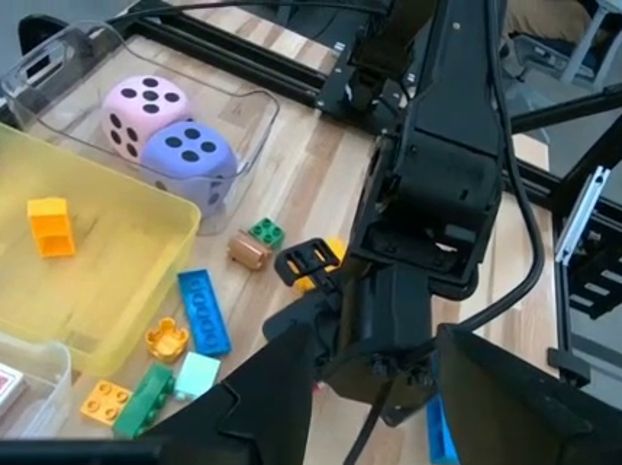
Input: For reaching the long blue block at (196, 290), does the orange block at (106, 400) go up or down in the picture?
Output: up
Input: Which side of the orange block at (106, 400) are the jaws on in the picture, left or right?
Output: right
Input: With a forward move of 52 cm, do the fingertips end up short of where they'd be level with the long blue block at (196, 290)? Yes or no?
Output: no
